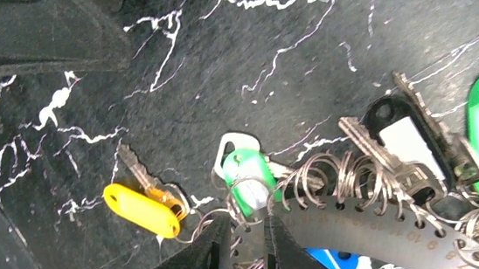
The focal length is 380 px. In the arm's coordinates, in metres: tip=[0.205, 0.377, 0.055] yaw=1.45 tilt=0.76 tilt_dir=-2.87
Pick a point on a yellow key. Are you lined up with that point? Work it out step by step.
Yellow key: pixel (144, 211)
Spot straight below the gripper: (270, 203)
Gap right in the picture ≈ -0.070 m
Gap up in the picture ≈ -0.010 m
Picture right, in the arm's axes = (cos(yaw), sin(yaw)) = (cos(1.45), sin(1.45)) = (0.121, 0.993)
Picture up, in the arm's axes = (-sin(yaw), cos(yaw)) = (-0.993, 0.121)
Move = gap right × picture right + gap up × picture up = -0.070 × (0.121, 0.993) + (-0.010) × (-0.993, 0.121) = (0.001, -0.071) m
Target = tip + move = (0.205, 0.377) + (0.001, -0.071) = (0.206, 0.306) m
Length of the move = √(0.001² + (-0.071)²) = 0.071 m
Lined up (within 0.02 m)? 0.071 ≥ 0.02, so no
